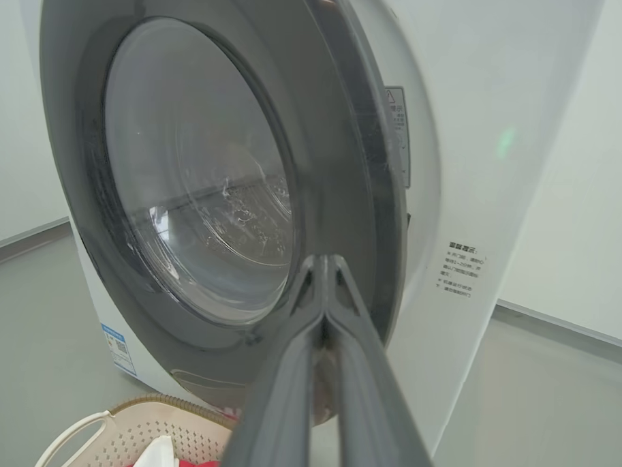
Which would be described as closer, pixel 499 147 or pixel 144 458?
pixel 499 147

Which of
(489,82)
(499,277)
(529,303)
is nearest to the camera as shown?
(489,82)

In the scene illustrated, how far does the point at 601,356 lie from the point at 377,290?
91.7 cm

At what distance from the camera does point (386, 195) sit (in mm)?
149

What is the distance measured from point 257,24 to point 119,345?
586 millimetres

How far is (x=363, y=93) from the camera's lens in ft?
0.45

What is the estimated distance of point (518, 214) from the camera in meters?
0.22

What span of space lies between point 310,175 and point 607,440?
791 millimetres

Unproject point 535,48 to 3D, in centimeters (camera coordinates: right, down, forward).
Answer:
(12.5, -10.2, 18.3)

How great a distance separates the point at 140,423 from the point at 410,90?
51.4cm

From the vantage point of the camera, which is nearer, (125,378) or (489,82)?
(489,82)

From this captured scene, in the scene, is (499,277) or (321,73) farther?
(499,277)

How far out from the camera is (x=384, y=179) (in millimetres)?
147

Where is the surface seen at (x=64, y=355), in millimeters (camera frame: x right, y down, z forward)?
(-493, 244, 656)

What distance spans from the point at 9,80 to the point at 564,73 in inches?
42.22

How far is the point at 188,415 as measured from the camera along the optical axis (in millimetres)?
441

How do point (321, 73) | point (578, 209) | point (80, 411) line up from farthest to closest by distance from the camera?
point (578, 209), point (80, 411), point (321, 73)

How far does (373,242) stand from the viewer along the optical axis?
0.16 metres

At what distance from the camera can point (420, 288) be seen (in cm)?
27.1

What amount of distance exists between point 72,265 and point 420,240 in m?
0.98

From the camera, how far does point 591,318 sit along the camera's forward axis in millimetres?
738

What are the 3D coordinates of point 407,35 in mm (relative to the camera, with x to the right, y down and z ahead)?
(60, -123, 208)

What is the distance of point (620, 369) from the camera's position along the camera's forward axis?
0.74 m
